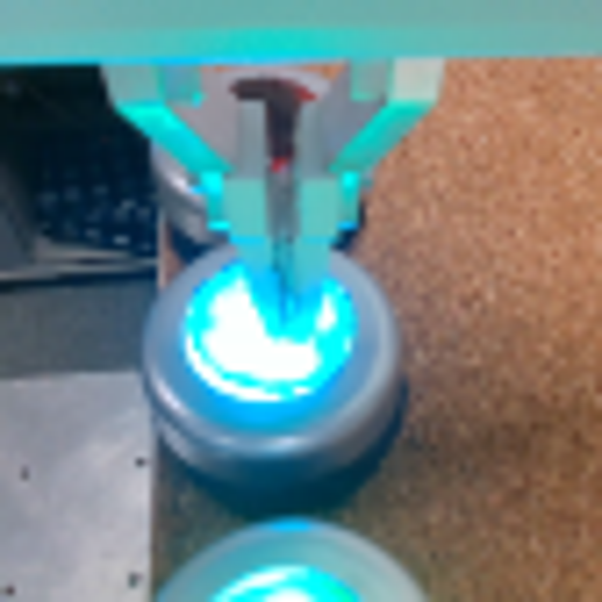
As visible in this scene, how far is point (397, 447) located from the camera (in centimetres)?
21.1

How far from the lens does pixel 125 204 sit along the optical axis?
191.3cm

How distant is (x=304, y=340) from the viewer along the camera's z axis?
0.179 meters

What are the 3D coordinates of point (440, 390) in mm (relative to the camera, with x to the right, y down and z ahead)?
(39, 26, 221)

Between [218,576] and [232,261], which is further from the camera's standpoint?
[232,261]

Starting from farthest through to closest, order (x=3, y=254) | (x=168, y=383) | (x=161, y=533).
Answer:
1. (x=3, y=254)
2. (x=161, y=533)
3. (x=168, y=383)

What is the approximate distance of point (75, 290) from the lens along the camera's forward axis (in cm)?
191.2

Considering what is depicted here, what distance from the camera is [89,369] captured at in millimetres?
1783

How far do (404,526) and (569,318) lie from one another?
3.35 inches

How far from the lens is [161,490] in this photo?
0.676 feet

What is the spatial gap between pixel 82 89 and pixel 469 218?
5.527 feet

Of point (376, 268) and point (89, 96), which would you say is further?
point (89, 96)

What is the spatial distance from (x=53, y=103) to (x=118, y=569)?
145.3 cm

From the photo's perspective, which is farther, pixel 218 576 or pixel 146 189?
pixel 146 189

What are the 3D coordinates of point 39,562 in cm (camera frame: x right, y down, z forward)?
(-22.4, 21.8, 63.7)

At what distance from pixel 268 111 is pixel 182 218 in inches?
1.66

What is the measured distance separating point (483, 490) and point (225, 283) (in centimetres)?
8.9

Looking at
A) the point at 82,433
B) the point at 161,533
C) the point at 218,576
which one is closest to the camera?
the point at 218,576

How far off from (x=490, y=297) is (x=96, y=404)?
0.555m

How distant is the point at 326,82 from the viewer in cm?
24.3

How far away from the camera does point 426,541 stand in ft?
0.645

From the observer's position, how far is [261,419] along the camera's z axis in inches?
6.84

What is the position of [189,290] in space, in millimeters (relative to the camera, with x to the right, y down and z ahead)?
(-30, -3, 191)
